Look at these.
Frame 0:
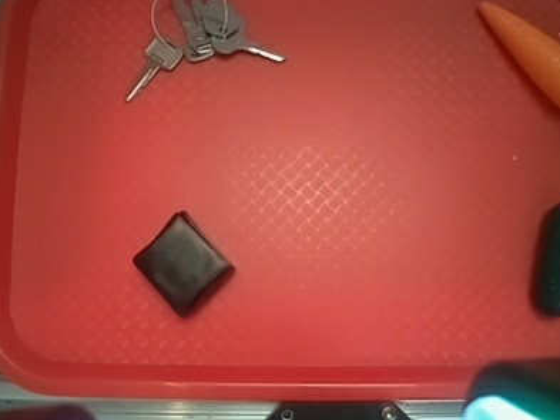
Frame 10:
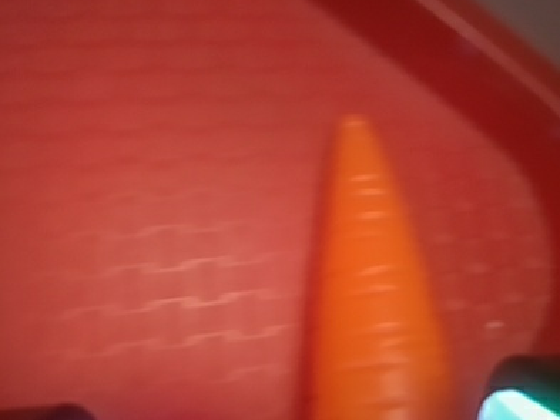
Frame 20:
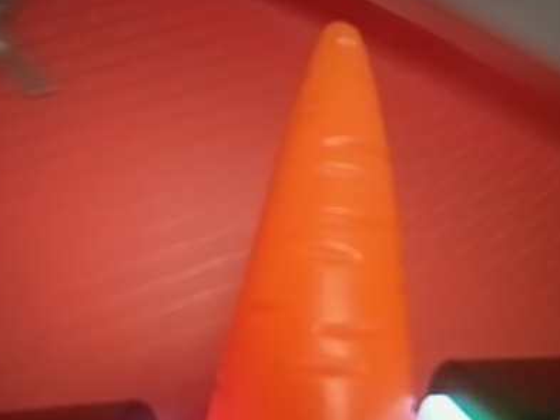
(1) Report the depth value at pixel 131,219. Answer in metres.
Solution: 0.146
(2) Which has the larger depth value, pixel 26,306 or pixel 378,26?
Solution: pixel 378,26
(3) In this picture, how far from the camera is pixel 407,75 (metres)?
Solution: 0.170
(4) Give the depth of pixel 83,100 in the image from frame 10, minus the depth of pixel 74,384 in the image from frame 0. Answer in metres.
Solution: -0.160
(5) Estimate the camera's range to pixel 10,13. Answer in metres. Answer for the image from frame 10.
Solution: 0.122
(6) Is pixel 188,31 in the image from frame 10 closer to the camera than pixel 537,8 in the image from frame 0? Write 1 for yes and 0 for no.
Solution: 1
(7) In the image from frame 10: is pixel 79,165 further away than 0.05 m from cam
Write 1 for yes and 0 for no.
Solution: 1
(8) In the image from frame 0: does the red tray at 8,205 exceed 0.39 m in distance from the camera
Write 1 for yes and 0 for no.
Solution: 0
